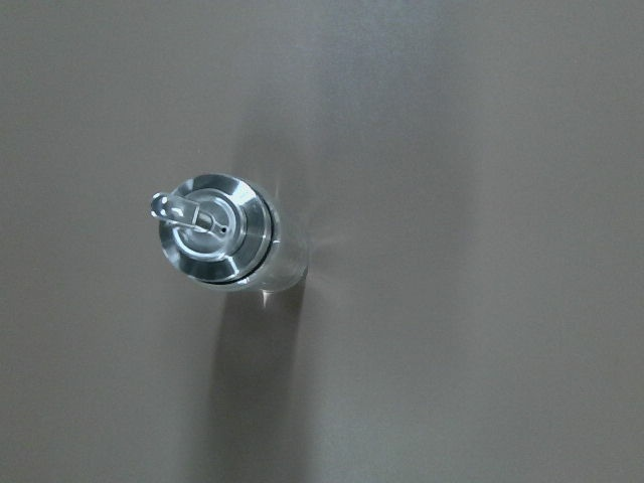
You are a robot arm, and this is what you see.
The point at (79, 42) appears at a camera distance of 404 mm.
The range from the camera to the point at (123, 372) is 376 mm.
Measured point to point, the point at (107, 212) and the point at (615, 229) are 413 mm apart.
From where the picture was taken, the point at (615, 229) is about 368 mm away.
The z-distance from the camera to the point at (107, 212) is 389 mm.
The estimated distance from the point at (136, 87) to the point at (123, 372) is 239 mm.
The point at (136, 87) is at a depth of 398 mm.
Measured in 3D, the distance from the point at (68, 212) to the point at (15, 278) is 70 mm.
